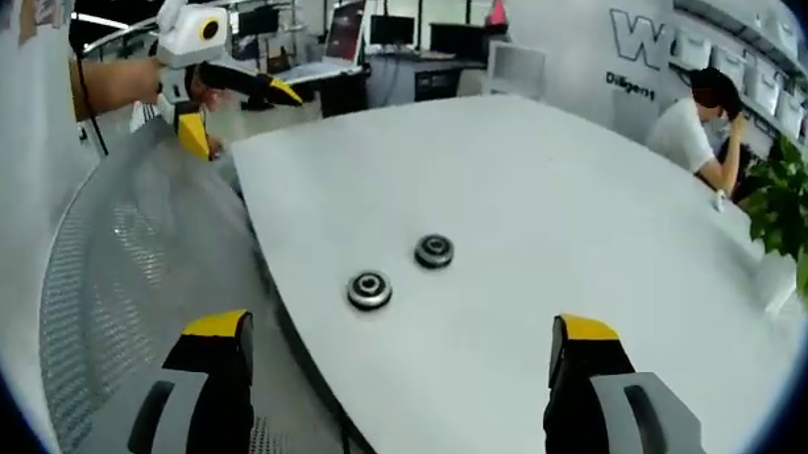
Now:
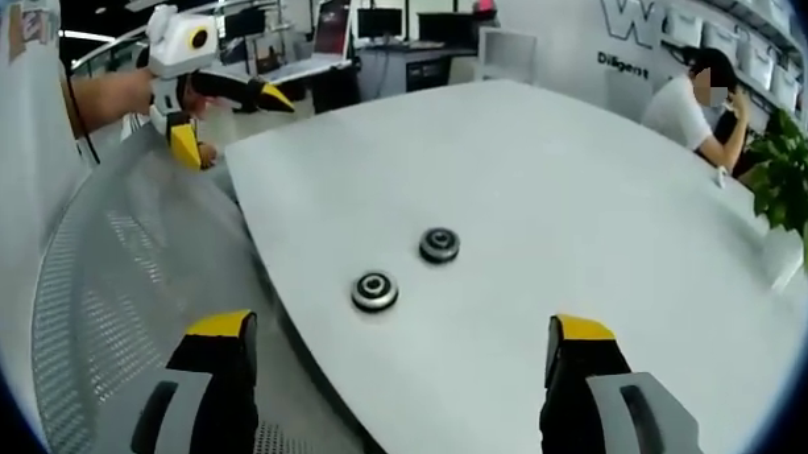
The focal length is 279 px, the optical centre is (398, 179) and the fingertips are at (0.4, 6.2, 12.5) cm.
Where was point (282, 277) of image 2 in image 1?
[282, 274]
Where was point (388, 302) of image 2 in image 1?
[382, 301]
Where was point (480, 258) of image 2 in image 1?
[475, 264]
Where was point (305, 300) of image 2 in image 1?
[302, 296]
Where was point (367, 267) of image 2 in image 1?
[363, 267]
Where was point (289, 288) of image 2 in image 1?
[288, 284]
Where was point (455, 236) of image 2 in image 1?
[450, 244]
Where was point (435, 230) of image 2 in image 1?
[431, 236]
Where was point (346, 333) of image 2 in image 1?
[340, 329]
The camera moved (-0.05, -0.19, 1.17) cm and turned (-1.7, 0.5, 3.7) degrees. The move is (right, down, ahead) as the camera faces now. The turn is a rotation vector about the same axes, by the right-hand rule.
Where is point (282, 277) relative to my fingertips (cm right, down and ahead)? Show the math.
Match in image 1: (282, 274)
Lens distortion: too large to triangulate
Estimated depth: about 26.2 cm
Right of the camera: about -12.1 cm
Down from the camera: about 10.3 cm
From the fingertips = (right, down, depth) - fingertips = (-12.1, 10.3, 26.2) - (0.4, 6.2, 12.5) = (-12.5, 4.1, 13.7) cm
Between the fingers? no
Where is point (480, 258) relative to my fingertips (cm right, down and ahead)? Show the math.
Match in image 1: (475, 264)
Lens distortion: small
Corrected for the turn = (475, 264) rotated by (1.7, -0.5, -3.7) degrees = (477, 250)
Parallax in y = 250 - 258 = -8 px, too small to triangulate
Estimated depth: about 28.8 cm
Right of the camera: about 9.0 cm
Down from the camera: about 8.6 cm
From the fingertips = (right, down, depth) - fingertips = (9.0, 8.6, 28.8) - (0.4, 6.2, 12.5) = (8.6, 2.4, 16.3) cm
Between the fingers? no
